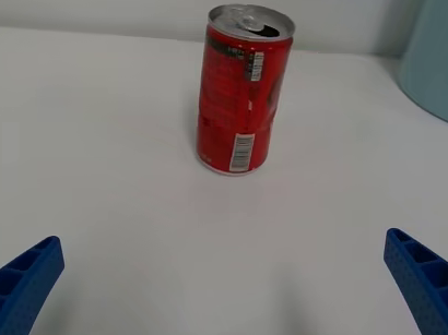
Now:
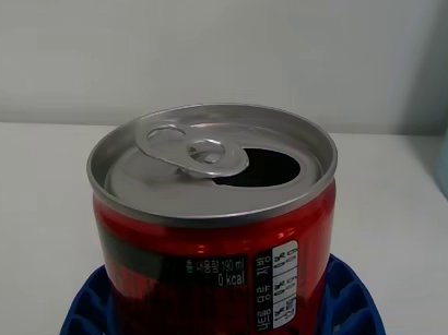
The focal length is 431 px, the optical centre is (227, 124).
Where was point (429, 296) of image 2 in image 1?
[384, 135]
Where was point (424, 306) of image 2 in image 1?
[379, 139]
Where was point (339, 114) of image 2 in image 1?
[328, 37]
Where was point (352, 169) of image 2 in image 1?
[336, 72]
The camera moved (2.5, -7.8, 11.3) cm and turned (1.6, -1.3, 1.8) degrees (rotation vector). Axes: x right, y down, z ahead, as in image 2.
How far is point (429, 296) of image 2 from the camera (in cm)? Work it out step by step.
Same point in image 1: (384, 135)
Lens distortion: small
Without the rotation = (384, 135) rotated by (-1.6, 1.3, -1.8) degrees = (396, 142)
Shift in y = 142 − 296 = -154 px
Pixels from centre = 142 − 124 = 18 px
Depth = (focal length × move down − pixels from centre × move ahead) ÷ shift = (431 × (-7.8) − 18 × 11.3) ÷ (-154) = (-3361.8 − 203.4) ÷ (-154) = -3565.2 ÷ (-154) = 23.2 cm
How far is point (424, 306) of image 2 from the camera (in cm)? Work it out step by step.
Same point in image 1: (379, 139)
Lens distortion: small
Without the rotation = (379, 139) rotated by (-1.6, 1.3, -1.8) degrees = (391, 146)
Shift in y = 146 − 306 = -160 px
Pixels from centre = 146 − 124 = 22 px
Depth = (focal length × move down − pixels from centre × move ahead) ÷ shift = (431 × (-7.8) − 22 × 11.3) ÷ (-160) = (-3361.8 − 248.6) ÷ (-160) = -3610.4 ÷ (-160) = 22.6 cm
